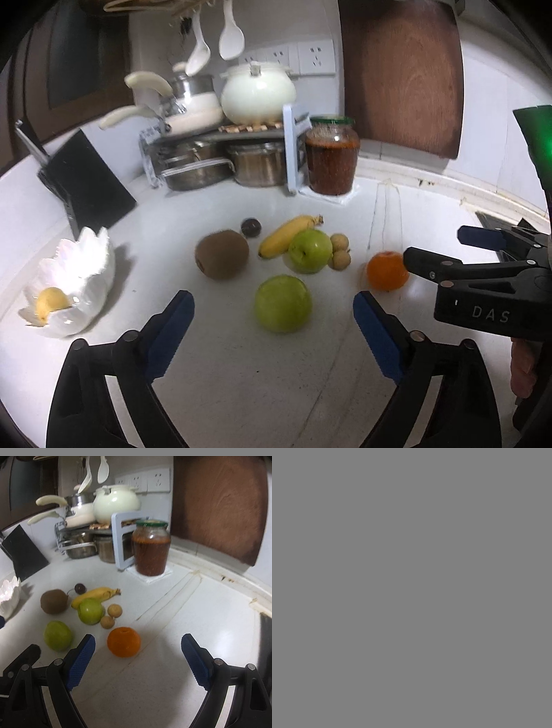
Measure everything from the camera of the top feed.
> What's the straight distance from the kiwi near (221,254) over to the white kettle near (257,93)? I need it in mm. No need to be exact.
301
> what depth is the white kettle near (257,93) at
I need it in mm. No need to be exact.
327
> Which is nearer to us in this shot, the dark plum near (250,228) or the orange near (387,271)?
orange
> depth from camera for the white tabletop near (241,379)
I need it in mm. No need to be exact.
144
> Estimate the distance from the camera to the kiwi near (221,254). I need it in mm. No need to be exact.
216
> Now find how far the orange near (387,271) is from the white tabletop near (241,379). I need it in mm. No need to be exact.
166
